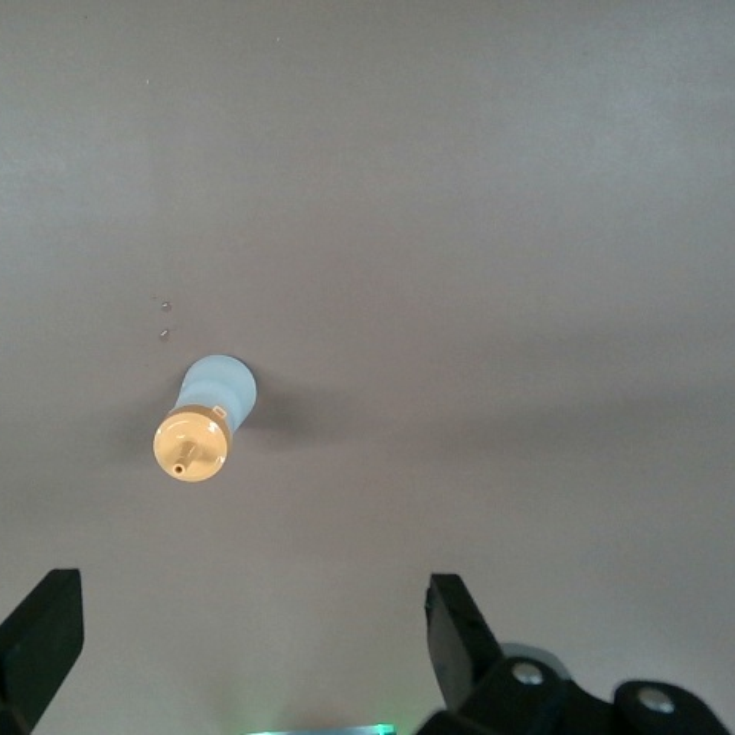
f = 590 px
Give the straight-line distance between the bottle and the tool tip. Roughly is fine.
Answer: 10 inches
